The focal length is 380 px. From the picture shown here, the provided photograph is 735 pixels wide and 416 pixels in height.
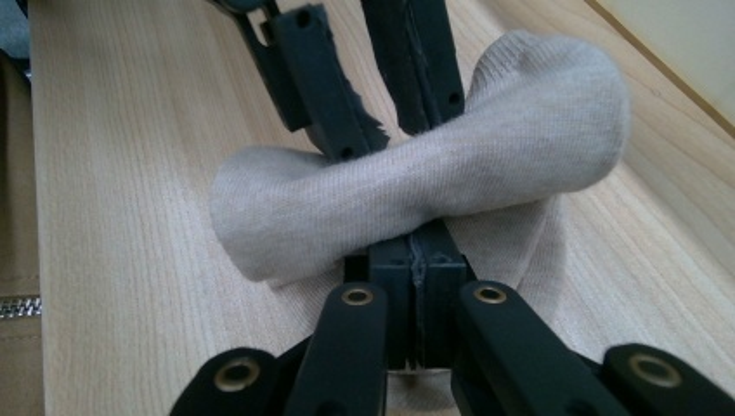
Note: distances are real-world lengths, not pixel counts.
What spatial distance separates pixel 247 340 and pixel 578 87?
0.108 m

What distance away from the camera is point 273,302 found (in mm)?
119

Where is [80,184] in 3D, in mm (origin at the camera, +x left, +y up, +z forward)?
(109, 9, 142)

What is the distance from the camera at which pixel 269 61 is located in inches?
3.10

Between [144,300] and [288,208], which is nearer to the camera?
[288,208]

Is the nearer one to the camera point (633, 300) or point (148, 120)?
point (633, 300)

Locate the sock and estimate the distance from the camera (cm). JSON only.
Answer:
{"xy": [484, 148], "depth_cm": 6.5}

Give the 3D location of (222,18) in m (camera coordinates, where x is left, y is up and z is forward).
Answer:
(0.069, 0.092, 0.179)

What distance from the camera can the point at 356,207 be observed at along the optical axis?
6.7 centimetres

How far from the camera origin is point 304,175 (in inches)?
2.79

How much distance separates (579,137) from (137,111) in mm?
163

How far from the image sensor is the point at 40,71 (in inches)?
6.68

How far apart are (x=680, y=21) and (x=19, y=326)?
0.249 m

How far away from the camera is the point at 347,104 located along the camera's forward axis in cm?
7.2

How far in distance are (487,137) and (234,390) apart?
5.5cm

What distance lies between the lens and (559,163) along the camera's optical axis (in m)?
0.069

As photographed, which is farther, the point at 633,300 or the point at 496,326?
the point at 633,300

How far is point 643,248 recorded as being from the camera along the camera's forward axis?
0.391 feet
